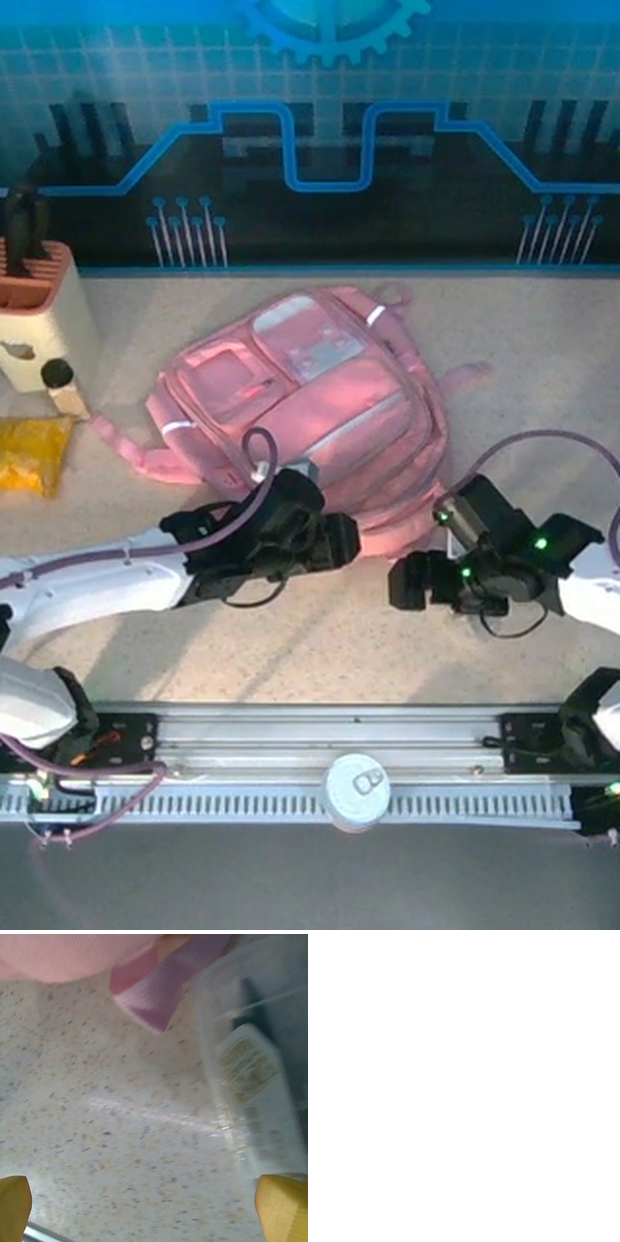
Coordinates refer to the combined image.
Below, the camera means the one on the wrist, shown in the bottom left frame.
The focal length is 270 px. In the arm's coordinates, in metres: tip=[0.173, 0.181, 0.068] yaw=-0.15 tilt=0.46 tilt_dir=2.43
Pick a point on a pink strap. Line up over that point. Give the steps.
Pink strap: pixel (160, 988)
Spot straight below the gripper: (185, 1130)
Gap right in the picture ≈ -0.009 m
Gap up in the picture ≈ 0.071 m
Picture right, in the arm's axes = (cos(yaw), sin(yaw)) = (cos(-0.15), sin(-0.15)) = (0.989, -0.149)
Picture up, in the arm's axes = (-sin(yaw), cos(yaw)) = (0.149, 0.989)
Move = gap right × picture right + gap up × picture up = -0.009 × (0.989, -0.149) + 0.071 × (0.149, 0.989) = (0.002, 0.072) m
Goal = tip + move = (0.173, 0.181) + (0.002, 0.072) = (0.175, 0.253) m
Distance to move = √(0.002² + 0.072²) = 0.072 m
Lined up to begin with (within 0.02 m)? 0.072 ≥ 0.02, so no
